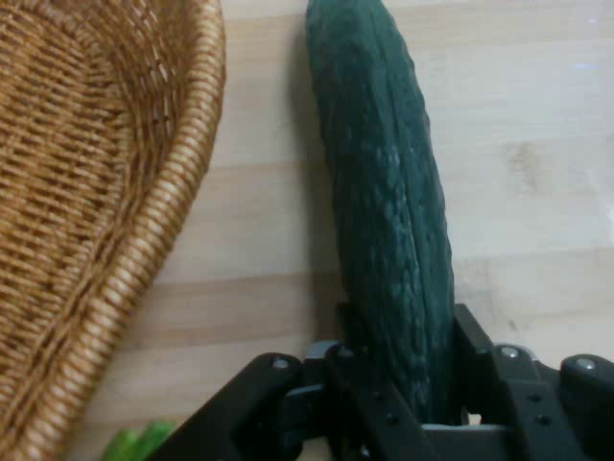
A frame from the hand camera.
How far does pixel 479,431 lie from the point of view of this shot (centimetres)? 10.9
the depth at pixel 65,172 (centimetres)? 22.8
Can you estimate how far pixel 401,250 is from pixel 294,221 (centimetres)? 7.7
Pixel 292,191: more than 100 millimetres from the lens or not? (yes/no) yes
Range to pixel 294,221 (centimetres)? 22.9
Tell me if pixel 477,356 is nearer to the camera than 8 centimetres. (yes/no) no
